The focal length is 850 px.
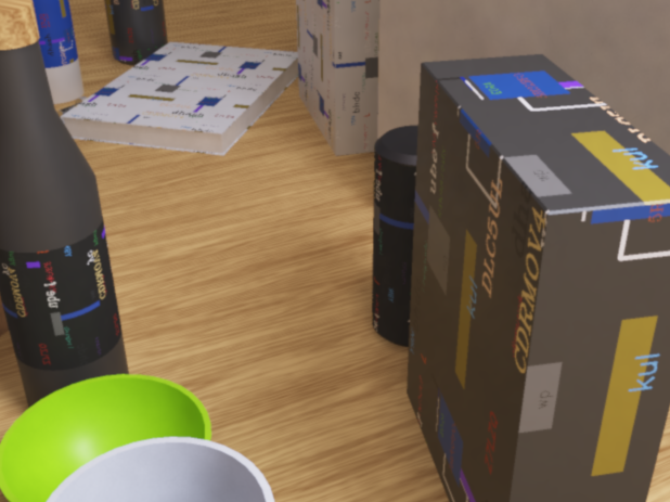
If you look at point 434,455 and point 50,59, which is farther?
point 50,59

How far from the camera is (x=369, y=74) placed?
76.5 centimetres

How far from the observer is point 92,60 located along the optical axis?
1049 millimetres

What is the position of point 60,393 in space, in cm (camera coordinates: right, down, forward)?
(-14.5, 7.5, 45.0)

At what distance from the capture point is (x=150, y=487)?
359 mm

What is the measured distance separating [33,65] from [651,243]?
0.941 ft

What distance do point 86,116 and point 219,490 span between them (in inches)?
22.10

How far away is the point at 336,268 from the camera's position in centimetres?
62.9

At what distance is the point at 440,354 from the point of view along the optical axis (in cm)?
42.1

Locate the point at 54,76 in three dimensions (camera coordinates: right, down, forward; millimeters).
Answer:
(-299, -186, 908)

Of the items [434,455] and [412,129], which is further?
[412,129]

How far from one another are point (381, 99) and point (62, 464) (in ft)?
1.155

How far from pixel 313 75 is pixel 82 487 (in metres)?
0.577

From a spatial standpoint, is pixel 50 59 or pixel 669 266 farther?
pixel 50 59

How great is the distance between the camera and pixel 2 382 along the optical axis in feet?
1.706

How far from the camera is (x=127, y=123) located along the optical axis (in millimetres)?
814

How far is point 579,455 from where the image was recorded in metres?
0.334
